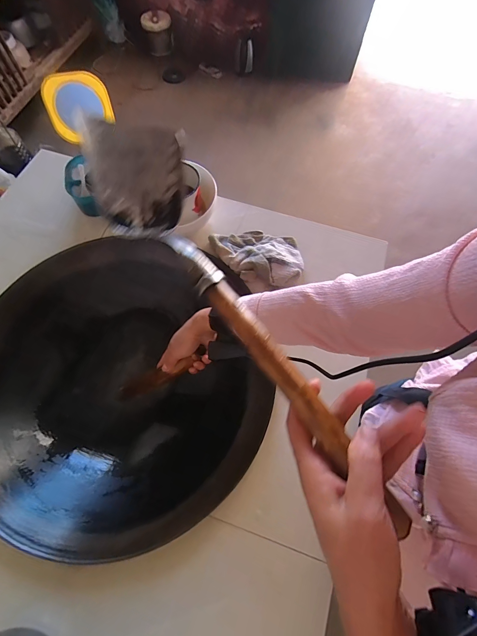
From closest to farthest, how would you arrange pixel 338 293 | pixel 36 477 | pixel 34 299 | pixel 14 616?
pixel 338 293, pixel 14 616, pixel 36 477, pixel 34 299

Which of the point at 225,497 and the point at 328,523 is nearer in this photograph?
the point at 328,523

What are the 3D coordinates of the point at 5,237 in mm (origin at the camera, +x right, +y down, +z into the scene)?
(-524, -184, 685)

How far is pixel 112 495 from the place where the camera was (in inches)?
22.39

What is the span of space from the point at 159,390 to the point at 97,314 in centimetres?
22.3

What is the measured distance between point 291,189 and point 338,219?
0.306 metres

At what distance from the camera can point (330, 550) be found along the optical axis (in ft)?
0.679

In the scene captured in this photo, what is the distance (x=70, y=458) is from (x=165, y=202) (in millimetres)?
537

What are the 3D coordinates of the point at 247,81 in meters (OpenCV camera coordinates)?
(0.066, -1.804, 2.311)

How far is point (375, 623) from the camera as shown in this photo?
7.55 inches

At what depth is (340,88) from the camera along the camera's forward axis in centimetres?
226.8

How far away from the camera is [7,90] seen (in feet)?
5.791

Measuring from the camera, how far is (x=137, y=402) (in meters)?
0.672

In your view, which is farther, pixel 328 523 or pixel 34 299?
pixel 34 299

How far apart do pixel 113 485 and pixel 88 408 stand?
16.1cm

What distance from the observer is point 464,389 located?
22.3 centimetres

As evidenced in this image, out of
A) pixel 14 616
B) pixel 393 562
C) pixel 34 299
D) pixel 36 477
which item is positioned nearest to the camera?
pixel 393 562

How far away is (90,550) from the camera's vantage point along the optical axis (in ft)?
1.573

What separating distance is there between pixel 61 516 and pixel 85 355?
29.3 centimetres

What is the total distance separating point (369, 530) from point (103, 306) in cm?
65.5

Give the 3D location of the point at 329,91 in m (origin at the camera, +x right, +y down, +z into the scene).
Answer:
(0.674, -1.690, 2.282)

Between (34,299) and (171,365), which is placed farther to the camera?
(34,299)

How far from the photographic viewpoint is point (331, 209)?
1.706 m
